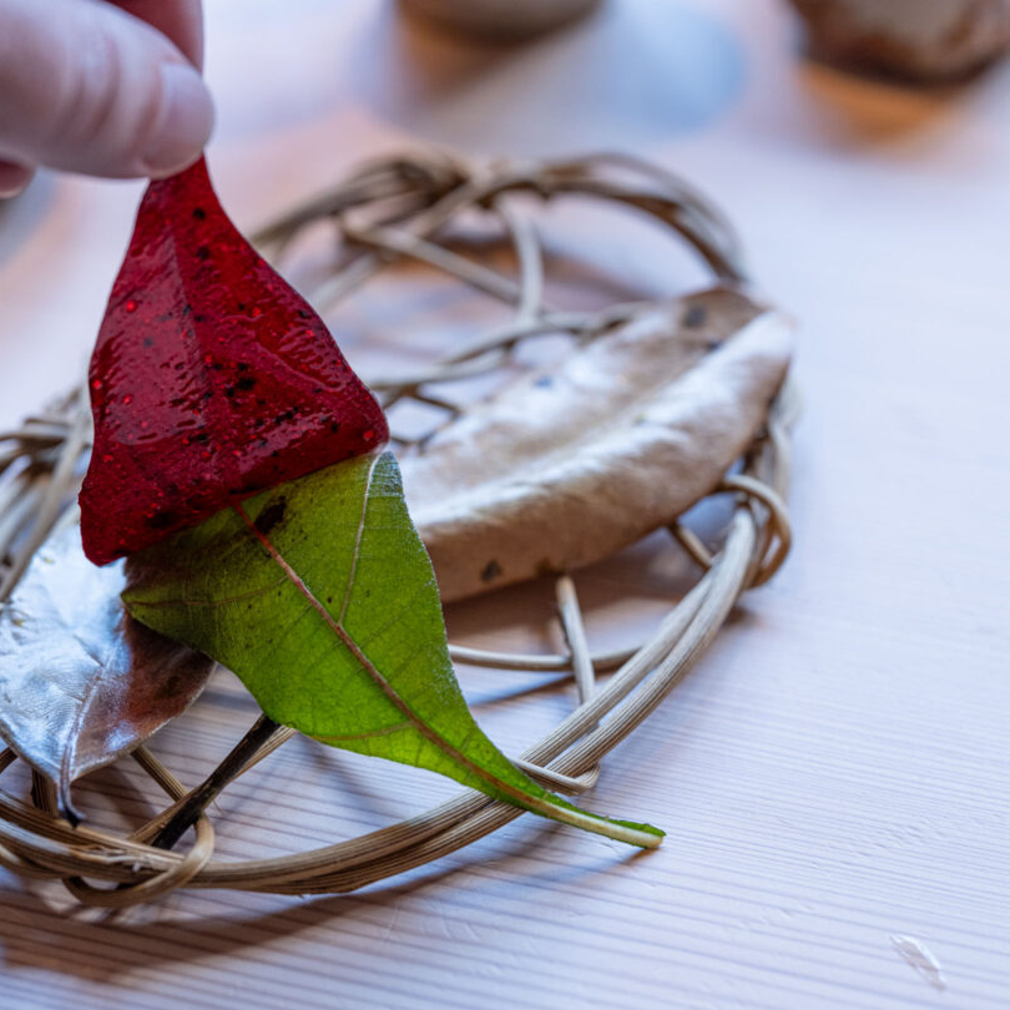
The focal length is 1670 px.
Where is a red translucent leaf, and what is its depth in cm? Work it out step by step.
Pixel: (206, 379)
Edge pixels: (187, 525), (202, 161)
Size in the image = sqrt((202 - 187)^2 + (525 - 161)^2) = 364 px
Physical size: about 5.1 cm
Depth = focal length * physical size / size in the image = 1670 * 5.1 / 364 = 23.4 cm
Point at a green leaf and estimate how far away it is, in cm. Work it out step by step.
Pixel: (338, 626)
Edge pixels: (205, 523), (652, 844)
Size in the image = sqrt((652 - 205)^2 + (844 - 523)^2) = 550 px
Physical size: about 7.5 cm
Depth = focal length * physical size / size in the image = 1670 * 7.5 / 550 = 22.8 cm
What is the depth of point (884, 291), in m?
0.371
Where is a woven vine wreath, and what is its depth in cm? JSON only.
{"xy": [461, 494], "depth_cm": 27.8}
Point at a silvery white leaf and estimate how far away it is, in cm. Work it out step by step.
Pixel: (80, 667)
Edge pixels: (54, 533), (74, 816)
Size in the image = sqrt((74 - 54)^2 + (816 - 533)^2) = 284 px
Physical size: about 4.1 cm
Depth = focal length * physical size / size in the image = 1670 * 4.1 / 284 = 24.1 cm
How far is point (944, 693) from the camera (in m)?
0.273
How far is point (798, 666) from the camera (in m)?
0.275
